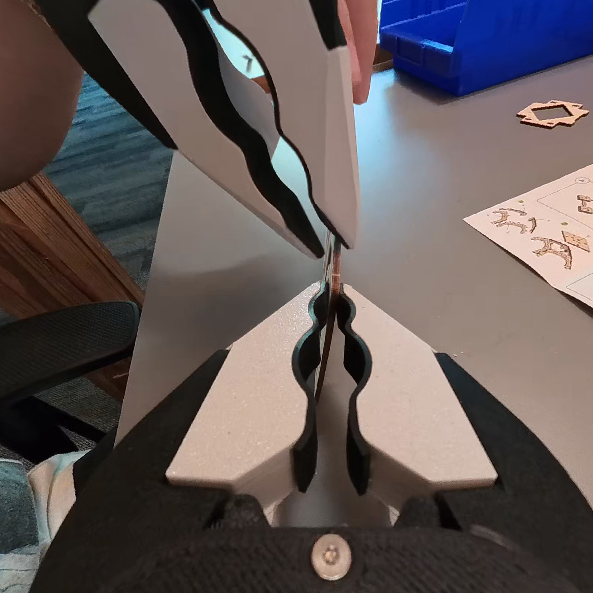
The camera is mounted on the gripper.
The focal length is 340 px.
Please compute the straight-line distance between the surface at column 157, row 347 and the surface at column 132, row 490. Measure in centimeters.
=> 19.8 centimeters
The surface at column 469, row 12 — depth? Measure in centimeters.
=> 35.9 centimeters
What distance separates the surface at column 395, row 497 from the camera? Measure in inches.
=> 2.6 inches
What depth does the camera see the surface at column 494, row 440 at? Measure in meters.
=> 0.065 meters
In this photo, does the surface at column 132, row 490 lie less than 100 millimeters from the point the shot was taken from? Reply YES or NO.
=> YES
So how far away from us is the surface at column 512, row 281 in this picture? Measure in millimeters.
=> 211 millimeters
